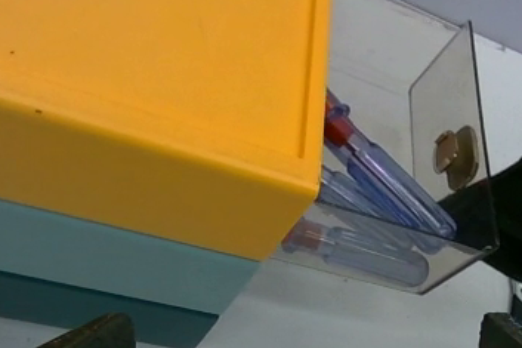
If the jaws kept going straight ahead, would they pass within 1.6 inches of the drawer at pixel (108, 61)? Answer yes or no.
no
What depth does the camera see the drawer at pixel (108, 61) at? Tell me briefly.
8.7 inches from the camera.
